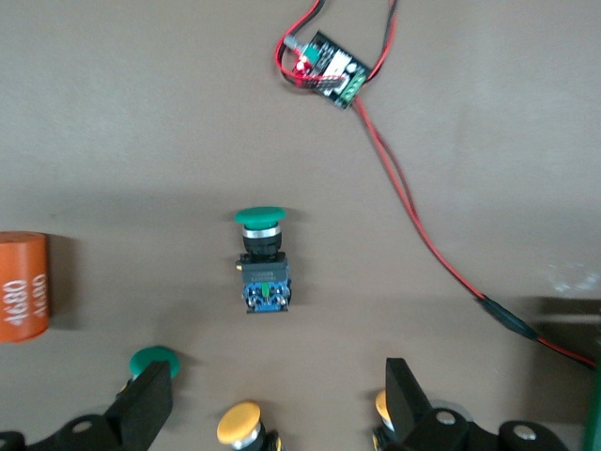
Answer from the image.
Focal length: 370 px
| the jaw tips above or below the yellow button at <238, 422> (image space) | above |
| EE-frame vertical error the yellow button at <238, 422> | 11 cm down |
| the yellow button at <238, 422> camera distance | 30 cm |
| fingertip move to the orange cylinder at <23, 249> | 20 cm to the left, 4 cm up, 11 cm forward |
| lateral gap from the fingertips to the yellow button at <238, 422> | 4 cm to the left |
